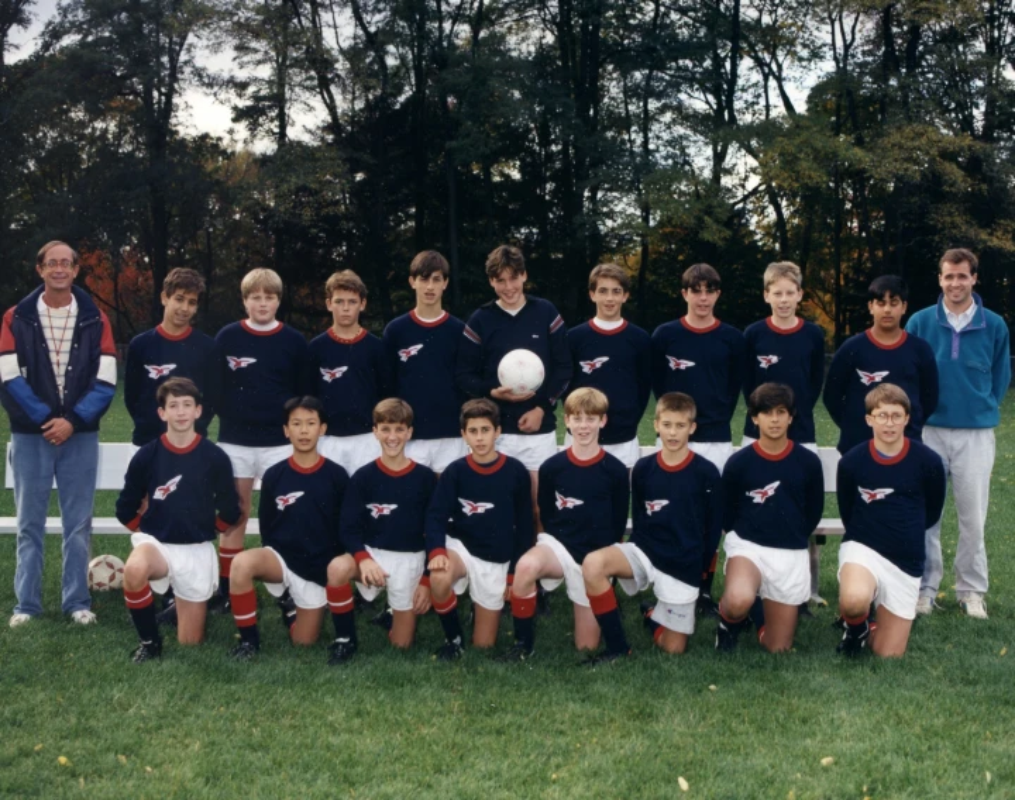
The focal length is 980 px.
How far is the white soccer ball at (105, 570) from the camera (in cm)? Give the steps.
Endpoints: (105, 554), (105, 591)
Actual size ≈ 24.0 cm
Size in the image = 591 - 554 = 37 px
Distance = focal length · actual size / size in the image = 980 · 24.0 / 37 = 635.7 cm
